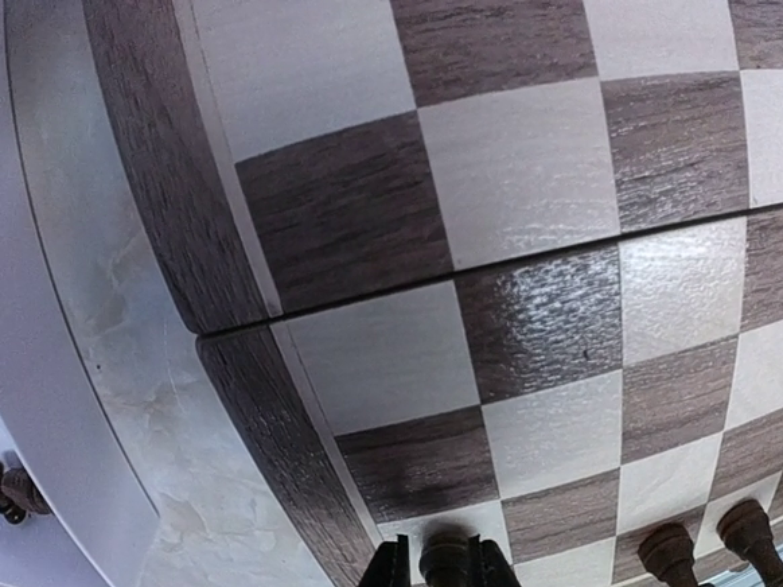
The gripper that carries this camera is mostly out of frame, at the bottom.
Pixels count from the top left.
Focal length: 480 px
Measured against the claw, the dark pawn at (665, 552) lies right.
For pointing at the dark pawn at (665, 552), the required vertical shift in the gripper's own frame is down.
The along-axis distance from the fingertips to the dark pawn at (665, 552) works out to 0.013 m.
